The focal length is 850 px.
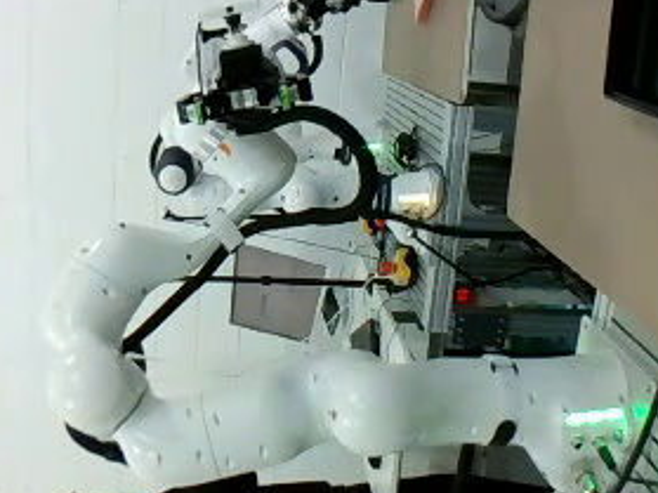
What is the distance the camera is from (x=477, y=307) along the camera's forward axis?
232.3 cm

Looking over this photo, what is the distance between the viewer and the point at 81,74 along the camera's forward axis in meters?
3.15

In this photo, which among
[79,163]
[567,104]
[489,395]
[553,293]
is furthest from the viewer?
[79,163]

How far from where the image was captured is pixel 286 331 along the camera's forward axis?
3.39 meters

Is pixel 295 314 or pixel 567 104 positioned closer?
pixel 567 104

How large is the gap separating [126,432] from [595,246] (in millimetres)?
549

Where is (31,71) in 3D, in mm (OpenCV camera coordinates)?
(-1158, -684, 3112)

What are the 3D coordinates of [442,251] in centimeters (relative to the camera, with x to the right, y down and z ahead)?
(28.6, 1.1, 212.5)

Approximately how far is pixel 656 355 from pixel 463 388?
0.24 m

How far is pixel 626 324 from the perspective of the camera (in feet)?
3.38

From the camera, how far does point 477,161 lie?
234.3cm

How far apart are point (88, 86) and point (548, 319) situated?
1953 mm

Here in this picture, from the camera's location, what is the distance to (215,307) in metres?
3.40

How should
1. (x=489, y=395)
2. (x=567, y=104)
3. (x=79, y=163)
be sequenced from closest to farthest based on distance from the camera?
(x=567, y=104) → (x=489, y=395) → (x=79, y=163)

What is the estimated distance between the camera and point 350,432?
0.95 metres

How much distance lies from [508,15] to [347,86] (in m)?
1.07

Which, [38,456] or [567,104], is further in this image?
[38,456]

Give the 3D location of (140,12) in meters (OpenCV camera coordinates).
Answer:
(-0.736, -0.910, 3.153)

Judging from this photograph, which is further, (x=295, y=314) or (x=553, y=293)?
(x=295, y=314)

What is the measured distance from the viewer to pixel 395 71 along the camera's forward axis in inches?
107.57

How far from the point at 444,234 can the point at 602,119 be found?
49.64 inches

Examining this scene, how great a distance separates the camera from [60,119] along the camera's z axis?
10.396 feet

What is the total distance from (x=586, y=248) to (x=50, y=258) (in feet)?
9.06
